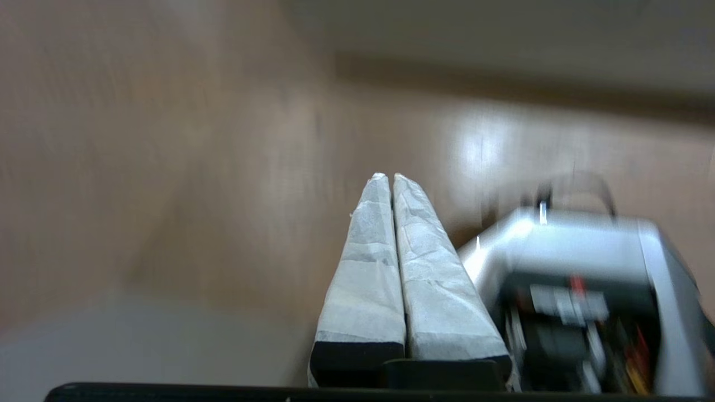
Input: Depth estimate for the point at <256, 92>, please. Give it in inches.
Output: approx. 38 inches
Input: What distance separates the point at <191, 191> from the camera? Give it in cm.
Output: approx. 100 centimeters
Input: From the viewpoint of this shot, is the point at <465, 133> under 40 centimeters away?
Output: nope
